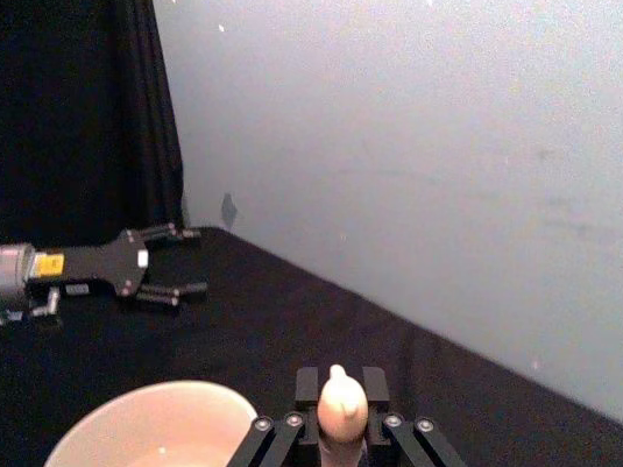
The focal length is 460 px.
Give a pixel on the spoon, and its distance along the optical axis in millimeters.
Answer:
[342, 404], 138 millimeters

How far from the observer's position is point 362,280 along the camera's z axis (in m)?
0.628

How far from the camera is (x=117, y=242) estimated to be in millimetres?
437

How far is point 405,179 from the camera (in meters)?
0.524

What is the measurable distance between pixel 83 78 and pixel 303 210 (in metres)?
0.577

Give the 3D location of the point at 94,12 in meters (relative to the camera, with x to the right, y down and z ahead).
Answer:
(-0.432, -0.442, 0.918)

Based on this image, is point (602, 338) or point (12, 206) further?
point (12, 206)

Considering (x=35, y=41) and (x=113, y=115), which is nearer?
(x=35, y=41)

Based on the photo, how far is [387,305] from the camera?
59.9 centimetres

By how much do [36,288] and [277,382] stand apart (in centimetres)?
23.5

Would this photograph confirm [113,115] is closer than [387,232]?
No

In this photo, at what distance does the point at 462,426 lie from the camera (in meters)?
0.387

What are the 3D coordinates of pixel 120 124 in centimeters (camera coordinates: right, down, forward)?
(-41.3, -23.7, 99.8)

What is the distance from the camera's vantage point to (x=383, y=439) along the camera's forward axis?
0.131 meters

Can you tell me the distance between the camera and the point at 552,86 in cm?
37.3

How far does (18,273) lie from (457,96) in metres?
0.427

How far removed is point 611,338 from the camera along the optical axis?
382 millimetres

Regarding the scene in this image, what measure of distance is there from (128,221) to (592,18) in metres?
0.966
